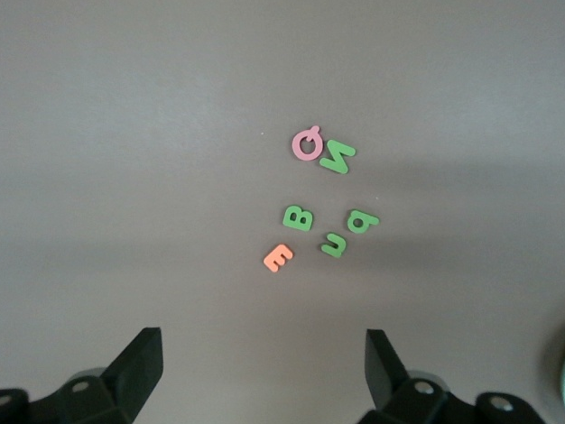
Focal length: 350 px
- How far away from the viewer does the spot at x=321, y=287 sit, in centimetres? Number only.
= 41.6
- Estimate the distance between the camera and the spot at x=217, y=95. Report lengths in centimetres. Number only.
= 37.8
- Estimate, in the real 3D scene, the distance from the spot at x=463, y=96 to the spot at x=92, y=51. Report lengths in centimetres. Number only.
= 39.8
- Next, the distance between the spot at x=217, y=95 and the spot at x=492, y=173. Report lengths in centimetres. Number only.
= 31.4
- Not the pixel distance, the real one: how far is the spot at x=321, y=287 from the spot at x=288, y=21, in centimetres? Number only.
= 29.5
